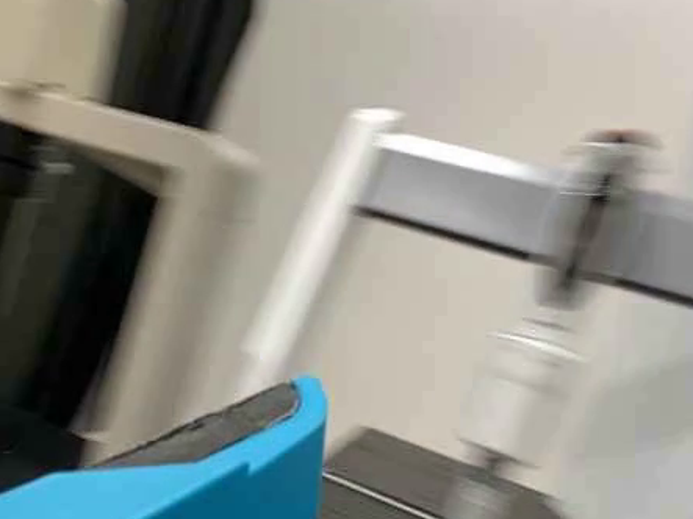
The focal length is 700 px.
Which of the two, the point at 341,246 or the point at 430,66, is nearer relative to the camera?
the point at 341,246

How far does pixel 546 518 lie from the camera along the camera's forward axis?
730mm

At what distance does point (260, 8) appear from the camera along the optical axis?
4.166 ft

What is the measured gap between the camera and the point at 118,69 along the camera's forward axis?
112.4 centimetres

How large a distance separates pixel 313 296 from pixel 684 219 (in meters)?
0.199

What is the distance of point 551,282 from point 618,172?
2.47 inches

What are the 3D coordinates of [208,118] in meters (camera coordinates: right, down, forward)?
(-0.241, -0.247, 1.241)

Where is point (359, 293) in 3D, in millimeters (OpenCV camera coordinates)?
(19, 50, 1042)

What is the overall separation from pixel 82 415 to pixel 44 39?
0.870m

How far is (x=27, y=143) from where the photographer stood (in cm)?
37.7

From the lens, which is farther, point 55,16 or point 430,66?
point 430,66

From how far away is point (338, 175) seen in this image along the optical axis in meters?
0.417

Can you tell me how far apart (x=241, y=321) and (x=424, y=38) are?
54.2cm

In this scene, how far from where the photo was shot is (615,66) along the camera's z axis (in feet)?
3.584

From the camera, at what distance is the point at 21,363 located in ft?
3.609

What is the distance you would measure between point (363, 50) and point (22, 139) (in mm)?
890

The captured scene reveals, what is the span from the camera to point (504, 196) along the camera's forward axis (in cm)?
40.5

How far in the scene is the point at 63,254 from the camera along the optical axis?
44.03 inches

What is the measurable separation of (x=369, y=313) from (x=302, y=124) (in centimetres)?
36.8

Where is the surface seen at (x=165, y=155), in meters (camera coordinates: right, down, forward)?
(-0.087, -0.050, 0.339)

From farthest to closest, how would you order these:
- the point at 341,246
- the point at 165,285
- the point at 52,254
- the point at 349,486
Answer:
the point at 52,254 > the point at 349,486 > the point at 341,246 > the point at 165,285

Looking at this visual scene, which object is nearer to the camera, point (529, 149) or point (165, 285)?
point (165, 285)

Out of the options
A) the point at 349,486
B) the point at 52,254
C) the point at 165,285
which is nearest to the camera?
the point at 165,285
